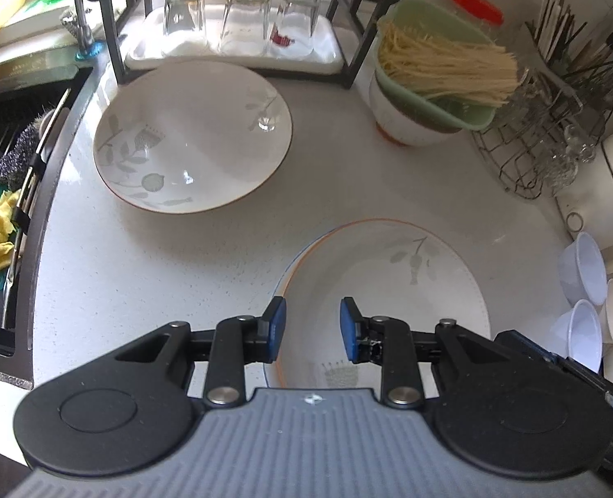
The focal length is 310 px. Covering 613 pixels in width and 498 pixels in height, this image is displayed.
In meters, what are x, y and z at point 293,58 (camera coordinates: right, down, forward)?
(-0.018, -0.230, 0.323)

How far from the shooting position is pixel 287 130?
10.44 inches

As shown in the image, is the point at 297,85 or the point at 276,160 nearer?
the point at 276,160

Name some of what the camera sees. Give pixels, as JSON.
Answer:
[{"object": "dark sink", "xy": [12, 148]}]

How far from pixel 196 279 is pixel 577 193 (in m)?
0.566

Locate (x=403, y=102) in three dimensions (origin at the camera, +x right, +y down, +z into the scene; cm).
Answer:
(9.3, -14.0, 26.1)

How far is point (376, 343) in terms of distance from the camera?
0.105 meters

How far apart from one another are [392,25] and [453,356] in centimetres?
30.2

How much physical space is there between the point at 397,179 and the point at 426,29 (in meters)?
0.176

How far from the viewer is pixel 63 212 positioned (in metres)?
0.221

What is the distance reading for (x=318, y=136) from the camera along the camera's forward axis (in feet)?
1.037

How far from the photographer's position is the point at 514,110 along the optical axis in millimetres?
341

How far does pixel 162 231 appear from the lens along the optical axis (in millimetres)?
241

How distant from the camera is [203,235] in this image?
25.0 cm

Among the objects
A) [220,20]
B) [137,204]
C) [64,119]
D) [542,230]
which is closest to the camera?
[137,204]

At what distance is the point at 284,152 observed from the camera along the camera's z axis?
0.254 m

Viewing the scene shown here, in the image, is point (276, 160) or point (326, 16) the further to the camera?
point (326, 16)

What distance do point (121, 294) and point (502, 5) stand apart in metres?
0.663
